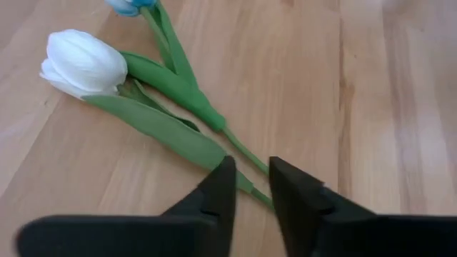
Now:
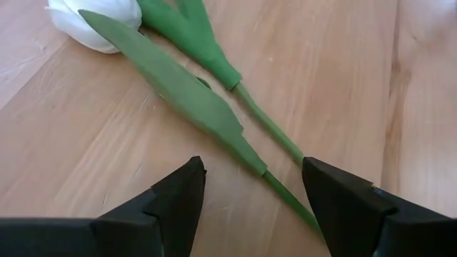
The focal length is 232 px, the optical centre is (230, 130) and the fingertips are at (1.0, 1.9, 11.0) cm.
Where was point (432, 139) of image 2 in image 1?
[371, 141]
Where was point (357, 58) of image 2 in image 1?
[313, 80]
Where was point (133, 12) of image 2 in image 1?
[120, 70]
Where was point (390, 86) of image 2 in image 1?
[340, 101]
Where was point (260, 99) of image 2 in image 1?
[240, 128]
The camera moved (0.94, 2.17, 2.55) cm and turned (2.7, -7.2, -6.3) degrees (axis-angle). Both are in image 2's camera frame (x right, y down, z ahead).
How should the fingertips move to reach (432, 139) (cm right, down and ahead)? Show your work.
Same point in image 1: (371, 141)
Lens distortion: small
Without the rotation = (371, 141) rotated by (-2.7, 7.2, 6.3) degrees = (412, 172)
Shift in y = 172 - 139 = 33 px
Pixels from centre = 172 - 130 = 42 px
Depth = (focal length * move down - pixels from centre * move ahead) / shift = (232 * 2.17 - 42 * 2.55) / 33 = (503.44 - 107.1) / 33 = 396.34 / 33 = 12.0 cm
Right of the camera ≈ 10.6 cm
Down from the camera ≈ 0.5 cm
Offset = (right, down, depth) - fingertips = (10.6, 0.5, 12.0) - (1.0, 1.9, 11.0) = (9.6, -1.4, 1.0) cm
Between the fingers? no
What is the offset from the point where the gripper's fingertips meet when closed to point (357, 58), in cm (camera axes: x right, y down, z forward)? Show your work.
Same point in image 1: (313, 80)
Lens distortion: small
Without the rotation = (313, 80) rotated by (-2.7, 7.2, 6.3) degrees = (351, 100)
Shift in y = 100 - 58 = 42 px
Pixels from centre = 100 - 130 = -30 px
Depth = (focal length * move down - pixels from centre * move ahead) / shift = (232 * 2.17 - (-30) * 2.55) / 42 = (503.44 - (-76.5)) / 42 = 579.94 / 42 = 13.8 cm
Right of the camera = (x - centre x) * depth / focal length = (357 - 230) * 13.8 / 232 = 7.6 cm
Down from the camera = (y - centre y) * depth / focal length = (58 - 130) * 13.8 / 232 = -4.3 cm
Offset = (right, down, depth) - fingertips = (7.6, -4.3, 13.8) - (1.0, 1.9, 11.0) = (6.6, -6.2, 2.8) cm
Between the fingers? no
